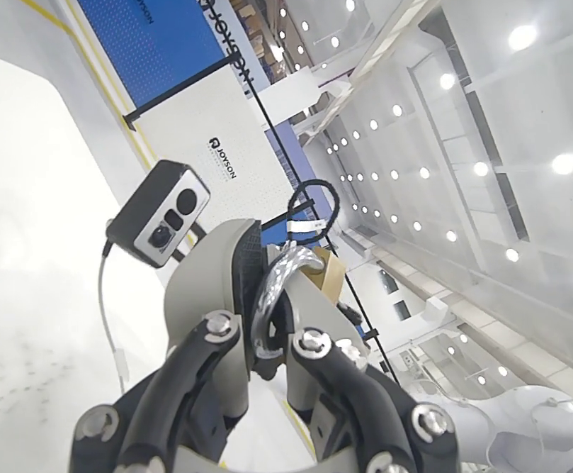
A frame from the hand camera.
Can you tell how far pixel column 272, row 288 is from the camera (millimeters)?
116 mm
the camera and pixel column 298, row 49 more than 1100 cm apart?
no
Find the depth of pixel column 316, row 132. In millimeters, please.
7083 mm
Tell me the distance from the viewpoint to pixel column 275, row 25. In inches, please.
263.9 in
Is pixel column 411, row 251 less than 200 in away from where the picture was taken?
no
